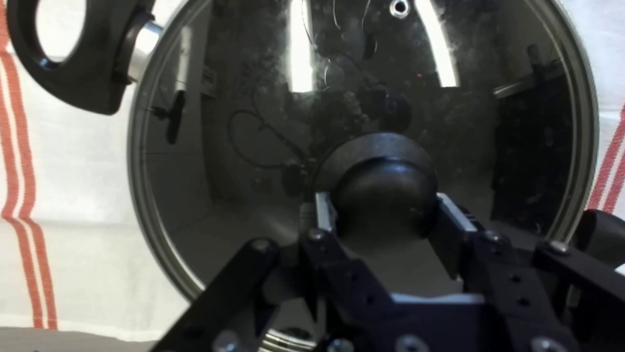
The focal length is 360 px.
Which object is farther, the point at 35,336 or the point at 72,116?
the point at 35,336

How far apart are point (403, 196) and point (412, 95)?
2.64 inches

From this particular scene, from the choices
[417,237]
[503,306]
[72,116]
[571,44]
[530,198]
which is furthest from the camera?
[72,116]

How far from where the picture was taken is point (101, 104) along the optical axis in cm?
20.4

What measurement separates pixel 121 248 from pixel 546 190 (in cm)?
35.4

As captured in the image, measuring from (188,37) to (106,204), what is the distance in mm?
218

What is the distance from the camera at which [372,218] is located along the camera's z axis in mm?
156

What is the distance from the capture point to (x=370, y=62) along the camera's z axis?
18.8 cm

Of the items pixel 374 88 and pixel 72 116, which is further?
pixel 72 116

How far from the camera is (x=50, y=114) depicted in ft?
1.017

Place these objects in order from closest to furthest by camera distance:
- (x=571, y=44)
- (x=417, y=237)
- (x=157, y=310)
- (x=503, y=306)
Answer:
(x=503, y=306) < (x=417, y=237) < (x=571, y=44) < (x=157, y=310)

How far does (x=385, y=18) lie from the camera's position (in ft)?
0.599

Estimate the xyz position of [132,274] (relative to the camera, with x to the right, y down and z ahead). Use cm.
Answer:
(-17.7, 9.5, 35.5)

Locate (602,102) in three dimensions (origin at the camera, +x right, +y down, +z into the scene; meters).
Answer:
(0.237, -0.061, 0.292)

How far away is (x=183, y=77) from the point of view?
0.629 feet

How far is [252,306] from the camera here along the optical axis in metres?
0.099

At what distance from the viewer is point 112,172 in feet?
1.068

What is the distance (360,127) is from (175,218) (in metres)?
0.118

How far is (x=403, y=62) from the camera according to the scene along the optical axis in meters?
0.188

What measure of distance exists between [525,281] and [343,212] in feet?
0.248

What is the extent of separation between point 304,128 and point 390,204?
0.068 m

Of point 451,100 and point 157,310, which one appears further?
point 157,310

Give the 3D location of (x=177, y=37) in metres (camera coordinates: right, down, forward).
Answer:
(-0.069, -0.072, 0.185)
